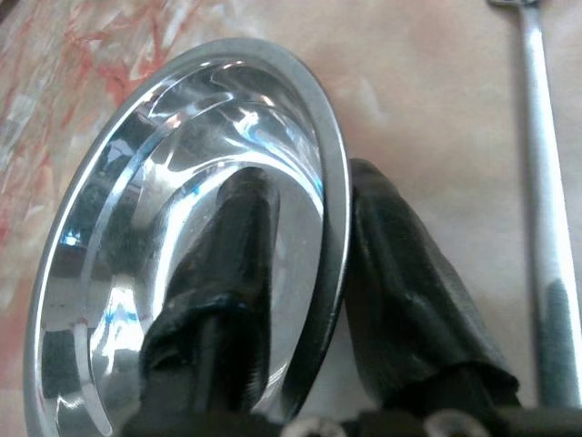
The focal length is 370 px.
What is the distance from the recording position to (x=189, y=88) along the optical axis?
0.144 meters

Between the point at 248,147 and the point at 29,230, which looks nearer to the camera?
the point at 248,147

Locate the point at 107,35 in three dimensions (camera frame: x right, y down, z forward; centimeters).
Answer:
(-16.9, -16.7, 33.9)

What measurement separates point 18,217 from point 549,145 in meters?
0.384

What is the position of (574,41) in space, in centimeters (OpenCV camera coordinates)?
(7.9, -4.8, 10.1)

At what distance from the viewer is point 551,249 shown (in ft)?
0.288

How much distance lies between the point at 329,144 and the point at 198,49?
0.085 m

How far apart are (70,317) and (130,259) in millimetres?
33

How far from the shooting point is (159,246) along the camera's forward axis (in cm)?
16.9

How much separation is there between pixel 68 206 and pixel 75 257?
23mm

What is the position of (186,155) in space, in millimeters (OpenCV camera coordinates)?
(-45, -26, 162)

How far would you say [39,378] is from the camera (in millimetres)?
137

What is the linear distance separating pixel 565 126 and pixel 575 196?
0.066 feet

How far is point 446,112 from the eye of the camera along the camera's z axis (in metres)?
0.119

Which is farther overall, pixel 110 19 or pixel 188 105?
pixel 110 19

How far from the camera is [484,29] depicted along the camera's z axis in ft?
0.393

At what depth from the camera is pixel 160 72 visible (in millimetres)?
146

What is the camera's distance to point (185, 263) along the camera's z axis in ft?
0.216

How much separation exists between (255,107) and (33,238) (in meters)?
0.248

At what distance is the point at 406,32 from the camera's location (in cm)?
13.5

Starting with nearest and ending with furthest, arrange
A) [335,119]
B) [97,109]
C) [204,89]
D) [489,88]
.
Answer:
[335,119], [489,88], [204,89], [97,109]

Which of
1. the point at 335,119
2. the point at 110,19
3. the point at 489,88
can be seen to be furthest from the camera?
the point at 110,19

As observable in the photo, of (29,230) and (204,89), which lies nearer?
(204,89)
